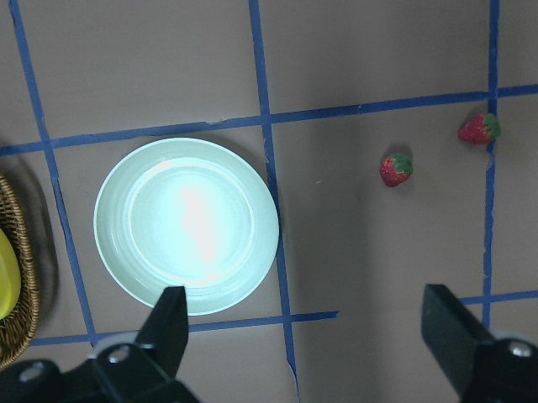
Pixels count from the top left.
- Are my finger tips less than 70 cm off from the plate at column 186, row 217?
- yep
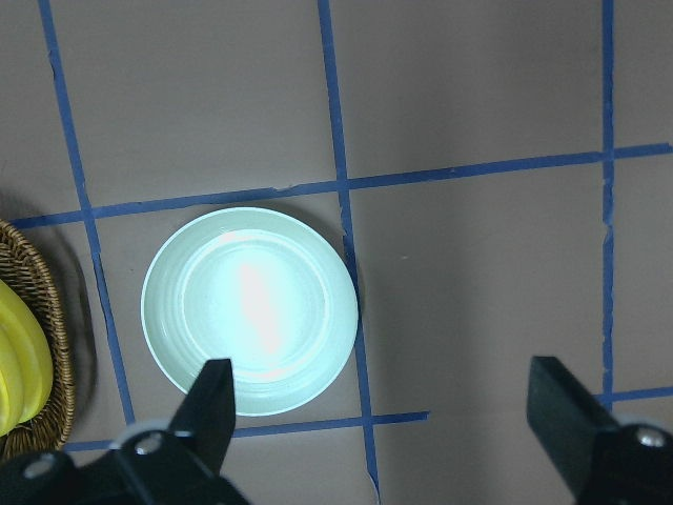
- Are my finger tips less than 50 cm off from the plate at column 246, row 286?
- yep
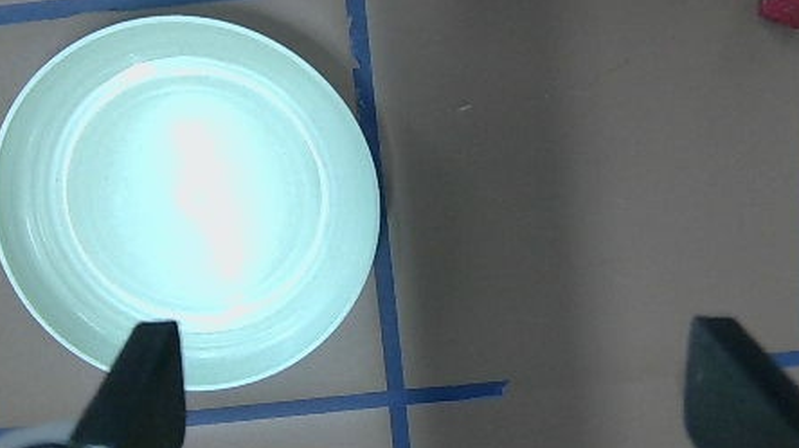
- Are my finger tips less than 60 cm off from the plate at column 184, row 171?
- yep
